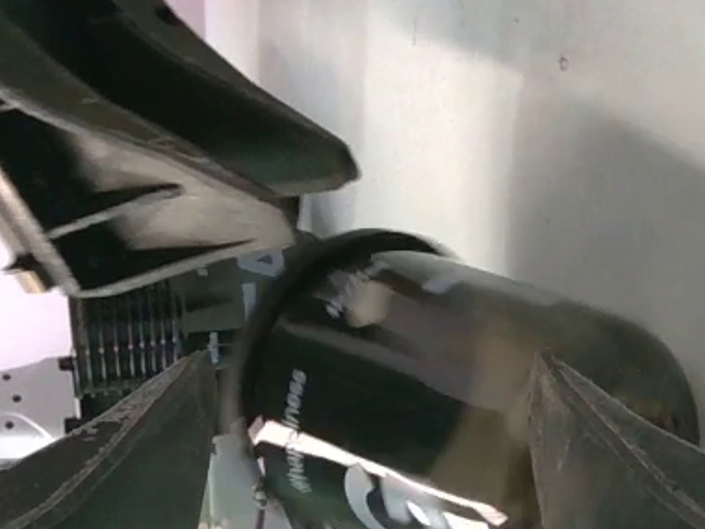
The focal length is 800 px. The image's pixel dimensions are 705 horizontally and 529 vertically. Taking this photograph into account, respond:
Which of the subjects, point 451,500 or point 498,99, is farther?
point 498,99

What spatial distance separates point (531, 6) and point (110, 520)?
0.659 ft

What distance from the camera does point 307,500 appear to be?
0.670ft

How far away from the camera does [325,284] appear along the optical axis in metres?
0.211

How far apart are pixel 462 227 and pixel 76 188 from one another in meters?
0.136

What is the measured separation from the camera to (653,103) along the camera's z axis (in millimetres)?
193

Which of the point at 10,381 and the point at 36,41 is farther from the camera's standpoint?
the point at 10,381

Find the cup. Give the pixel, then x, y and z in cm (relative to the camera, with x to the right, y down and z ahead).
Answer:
(438, 364), at (2.0, 2.4, 18.7)

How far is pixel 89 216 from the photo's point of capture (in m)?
0.234

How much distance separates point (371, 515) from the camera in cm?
19.3

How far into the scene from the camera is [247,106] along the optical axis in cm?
24.3

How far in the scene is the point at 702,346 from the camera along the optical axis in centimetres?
18.5

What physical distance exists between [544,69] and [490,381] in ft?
0.339

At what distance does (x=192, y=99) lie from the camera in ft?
0.821

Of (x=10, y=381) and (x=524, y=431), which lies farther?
(x=10, y=381)

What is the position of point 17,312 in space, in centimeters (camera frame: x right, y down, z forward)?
(-36.1, 5.3, 87.2)

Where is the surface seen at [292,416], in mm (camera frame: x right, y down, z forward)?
(-15, 38, 198)

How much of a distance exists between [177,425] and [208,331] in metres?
0.297
